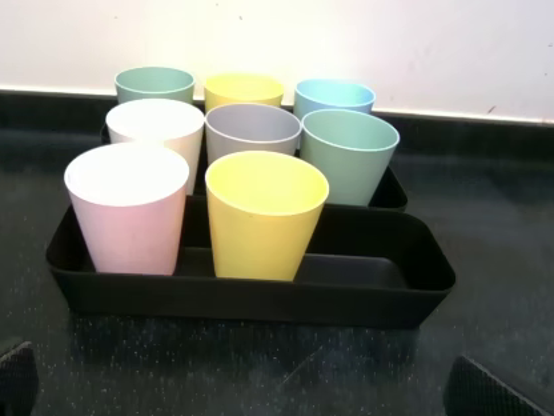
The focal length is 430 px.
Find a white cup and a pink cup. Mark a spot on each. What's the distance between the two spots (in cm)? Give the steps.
White cup: at (157, 120), depth ≈ 34.7 cm
Pink cup: at (125, 178), depth ≈ 28.8 cm
Gap across the image ≈ 5.6 cm
Depth gap = 34.7 − 28.8 = 5.9 cm
Distance = √(gap across the image² + depth gap²) = √(5.6² + 5.9²) = 8.1 cm
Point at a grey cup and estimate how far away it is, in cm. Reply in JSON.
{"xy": [247, 126], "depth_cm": 36.7}
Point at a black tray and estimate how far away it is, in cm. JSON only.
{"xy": [370, 266], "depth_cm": 34.0}
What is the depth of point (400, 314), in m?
0.28
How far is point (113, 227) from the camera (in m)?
0.25
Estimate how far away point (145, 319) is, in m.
0.29
